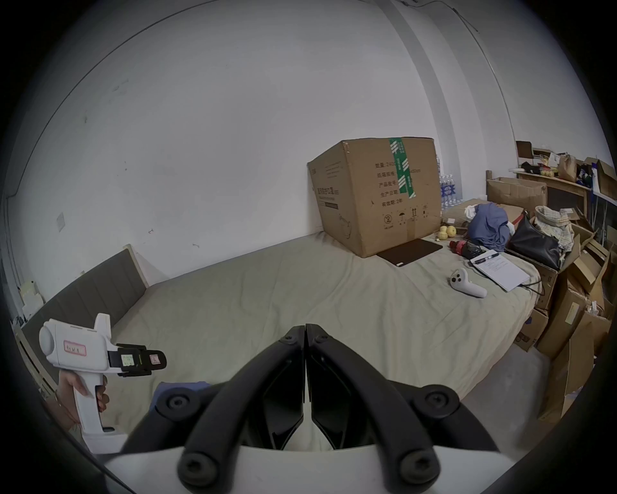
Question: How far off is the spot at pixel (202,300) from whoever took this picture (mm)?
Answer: 710

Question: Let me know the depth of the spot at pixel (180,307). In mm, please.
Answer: 677

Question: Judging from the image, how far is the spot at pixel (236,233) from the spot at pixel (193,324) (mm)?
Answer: 753

